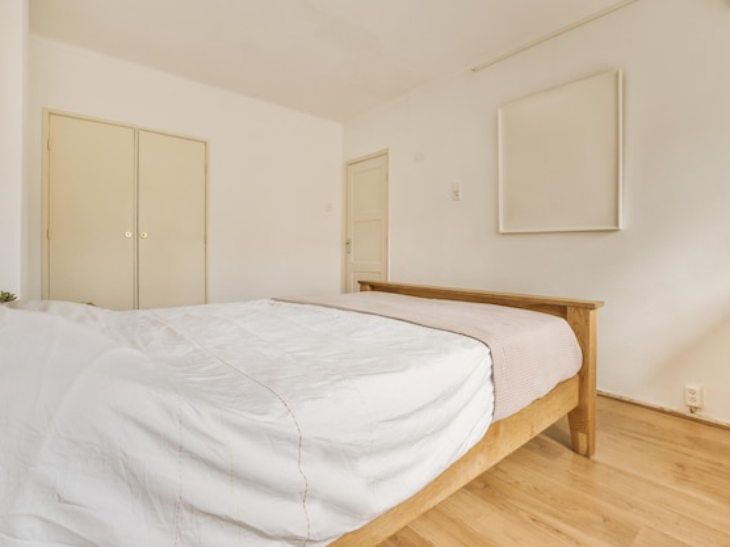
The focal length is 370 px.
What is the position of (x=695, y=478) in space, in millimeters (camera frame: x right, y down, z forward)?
(1336, 829, 1484)

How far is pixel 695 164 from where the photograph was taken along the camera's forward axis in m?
2.04

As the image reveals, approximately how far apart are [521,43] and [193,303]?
3479mm

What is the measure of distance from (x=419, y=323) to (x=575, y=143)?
6.14 ft

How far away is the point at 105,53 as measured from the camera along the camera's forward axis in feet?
9.86

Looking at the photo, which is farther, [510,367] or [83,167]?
[83,167]

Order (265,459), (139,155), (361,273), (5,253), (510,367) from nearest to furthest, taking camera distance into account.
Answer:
1. (265,459)
2. (510,367)
3. (5,253)
4. (139,155)
5. (361,273)

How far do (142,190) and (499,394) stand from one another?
3.28m

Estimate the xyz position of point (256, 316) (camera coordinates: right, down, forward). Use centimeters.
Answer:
(-50, 20, 175)

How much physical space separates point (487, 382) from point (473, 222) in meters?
2.17

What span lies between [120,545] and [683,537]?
157cm

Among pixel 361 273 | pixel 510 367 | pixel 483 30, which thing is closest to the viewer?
pixel 510 367

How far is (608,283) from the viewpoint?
237 centimetres

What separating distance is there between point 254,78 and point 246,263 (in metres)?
1.72

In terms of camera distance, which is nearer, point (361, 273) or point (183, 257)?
point (183, 257)

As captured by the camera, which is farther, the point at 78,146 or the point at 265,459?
the point at 78,146

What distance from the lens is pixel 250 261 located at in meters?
3.84

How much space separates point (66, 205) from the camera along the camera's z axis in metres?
2.92

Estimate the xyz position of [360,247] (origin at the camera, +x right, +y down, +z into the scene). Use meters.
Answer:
(-0.05, -0.30, 4.31)

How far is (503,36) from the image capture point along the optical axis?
8.90 feet

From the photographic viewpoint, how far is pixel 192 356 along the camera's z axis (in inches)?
42.1

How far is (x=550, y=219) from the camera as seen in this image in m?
2.63

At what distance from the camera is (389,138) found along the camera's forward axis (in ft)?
12.8
